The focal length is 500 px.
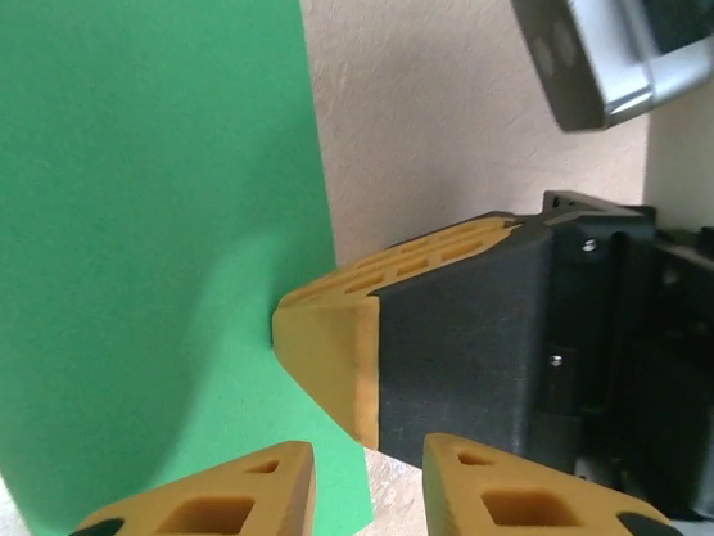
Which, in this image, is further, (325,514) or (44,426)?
(325,514)

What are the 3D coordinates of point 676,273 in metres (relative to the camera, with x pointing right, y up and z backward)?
(0.063, -0.001, -0.097)

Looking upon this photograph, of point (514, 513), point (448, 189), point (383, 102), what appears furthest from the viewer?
point (448, 189)

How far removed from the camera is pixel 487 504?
0.070 metres

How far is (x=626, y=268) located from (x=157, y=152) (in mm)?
100

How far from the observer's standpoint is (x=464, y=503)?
0.216 ft

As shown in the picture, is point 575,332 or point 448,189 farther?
point 448,189

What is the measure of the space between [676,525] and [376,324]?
6.3 cm

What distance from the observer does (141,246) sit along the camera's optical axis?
4.30 inches

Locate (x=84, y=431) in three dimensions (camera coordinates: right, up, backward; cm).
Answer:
(-6.1, -3.7, -11.1)

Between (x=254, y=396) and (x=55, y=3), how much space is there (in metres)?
0.099

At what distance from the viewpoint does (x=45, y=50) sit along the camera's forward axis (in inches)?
3.57

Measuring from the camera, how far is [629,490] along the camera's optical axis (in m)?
0.093

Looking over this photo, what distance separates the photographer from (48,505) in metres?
0.110

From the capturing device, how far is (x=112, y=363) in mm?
111

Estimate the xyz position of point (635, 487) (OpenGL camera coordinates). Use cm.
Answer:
(5.2, -4.1, -9.2)

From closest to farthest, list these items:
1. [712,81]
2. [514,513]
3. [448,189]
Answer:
[514,513] < [712,81] < [448,189]

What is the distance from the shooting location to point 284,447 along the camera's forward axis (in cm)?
8.5

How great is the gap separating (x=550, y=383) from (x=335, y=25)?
9.9 centimetres

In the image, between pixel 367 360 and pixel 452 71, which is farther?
pixel 452 71

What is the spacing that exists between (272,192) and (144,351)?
1.91 inches

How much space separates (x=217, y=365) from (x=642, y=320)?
0.325ft

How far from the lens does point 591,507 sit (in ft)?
0.209
